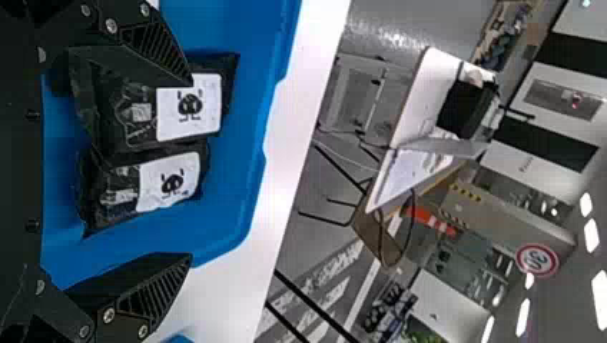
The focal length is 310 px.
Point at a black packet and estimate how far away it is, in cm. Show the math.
Position in the image: (135, 183)
Endpoints: (78, 193), (201, 184)
Apparent size = sqrt((201 - 78)^2 + (193 - 184)^2) = 123 px
Real size: about 11.2 cm
Depth = focal length * real size / apparent size = 310 * 11.2 / 123 = 28.2 cm
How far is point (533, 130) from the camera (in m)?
7.81
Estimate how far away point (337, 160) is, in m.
2.42
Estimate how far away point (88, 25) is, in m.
0.11
